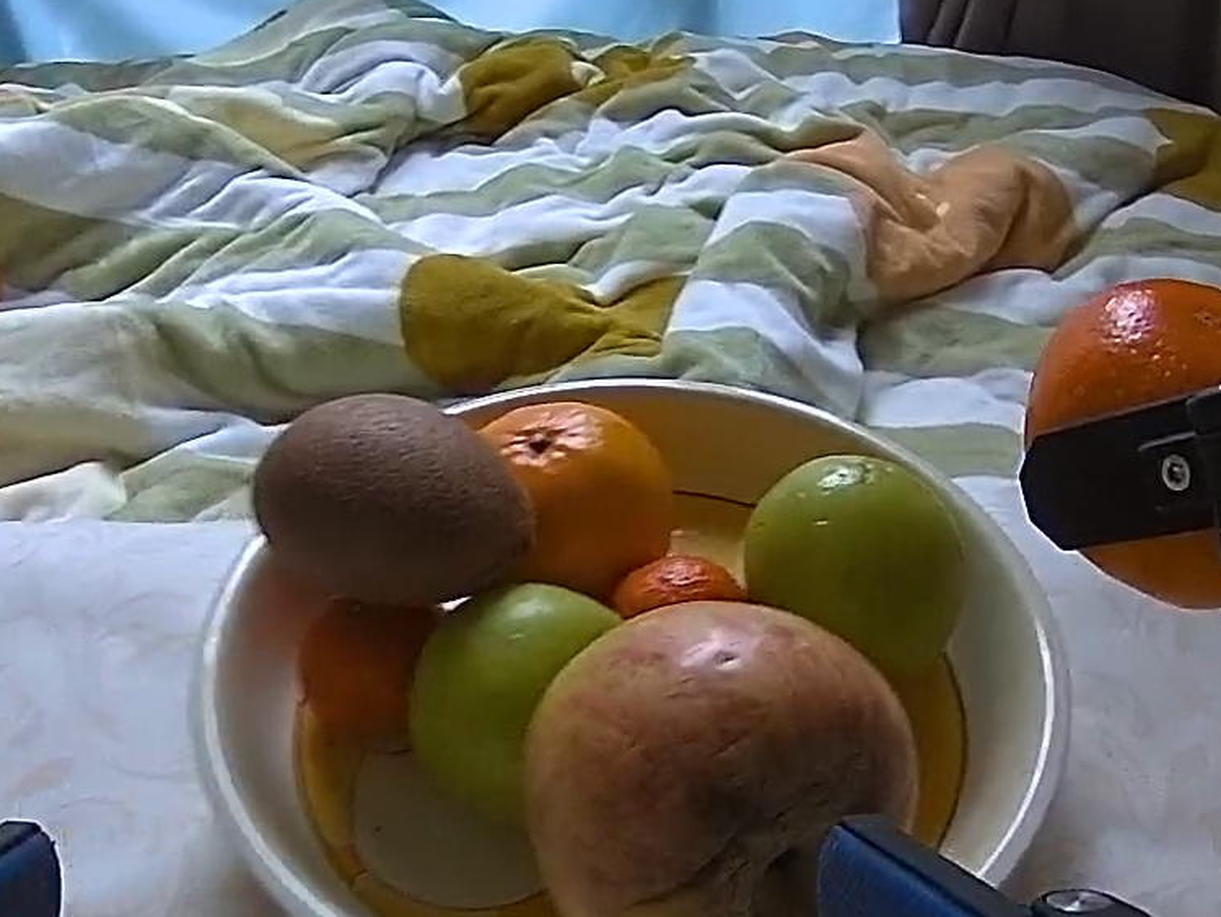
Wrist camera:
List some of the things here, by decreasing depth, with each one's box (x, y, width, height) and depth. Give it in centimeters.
- green apple: [744, 456, 223, 222]; 25.3 cm
- brown kiwi: [252, 394, 280, 212]; 24.9 cm
- green apple: [409, 583, 211, 240]; 23.9 cm

